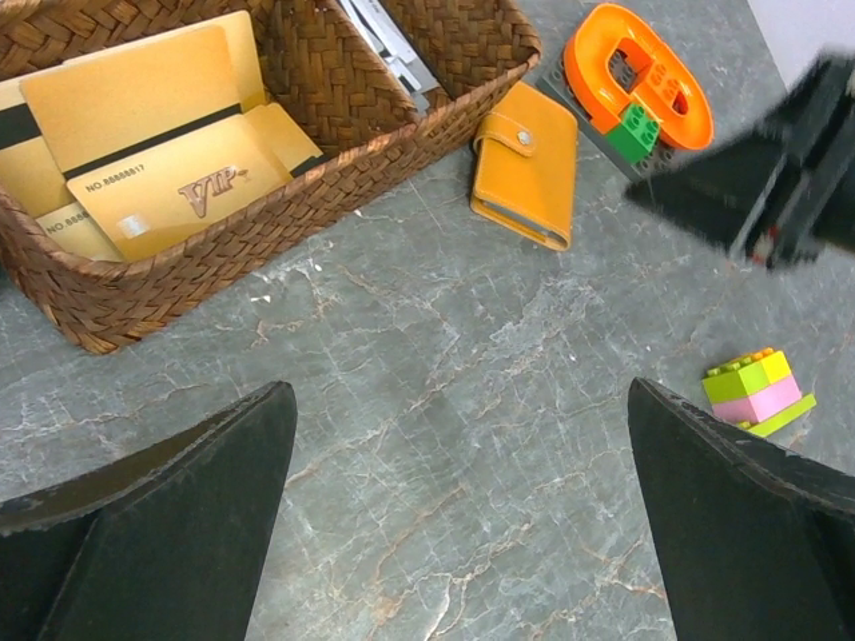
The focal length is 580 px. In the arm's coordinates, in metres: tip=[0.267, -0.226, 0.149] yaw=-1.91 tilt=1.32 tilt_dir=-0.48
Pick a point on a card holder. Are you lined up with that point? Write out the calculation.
Card holder: at (527, 132)
Where the gripper would land if it went straight down: (307, 467)
Error right in the picture ~ 0.111 m
Error up in the picture ~ 0.215 m
Picture right, in the arm's axes = (cos(yaw), sin(yaw)) = (cos(-1.91), sin(-1.91)) = (-0.333, -0.943)
Picture up, in the arm's axes = (-sin(yaw), cos(yaw)) = (0.943, -0.333)
Move = error right * picture right + error up * picture up = 0.111 * (-0.333, -0.943) + 0.215 * (0.943, -0.333) = (0.166, -0.176) m
Target = tip + move = (0.267, -0.226) + (0.166, -0.176) = (0.433, -0.402) m
Length of the move = sqrt(0.166**2 + (-0.176)**2) = 0.242 m
Lined up (within 0.02 m)? 0.242 >= 0.02, so no
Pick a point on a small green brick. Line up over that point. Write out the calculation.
Small green brick: at (633, 136)
Where the gripper would land if it went straight down: (307, 467)
Error right in the picture ~ 0.205 m
Error up in the picture ~ 0.249 m
Picture right, in the arm's axes = (cos(yaw), sin(yaw)) = (cos(-1.91), sin(-1.91)) = (-0.333, -0.943)
Picture up, in the arm's axes = (-sin(yaw), cos(yaw)) = (0.943, -0.333)
Move = error right * picture right + error up * picture up = 0.205 * (-0.333, -0.943) + 0.249 * (0.943, -0.333) = (0.167, -0.276) m
Target = tip + move = (0.267, -0.226) + (0.167, -0.276) = (0.434, -0.502) m
Length of the move = sqrt(0.167**2 + (-0.276)**2) = 0.323 m
Lined up before the move (within 0.02 m)? 0.323 >= 0.02, so no
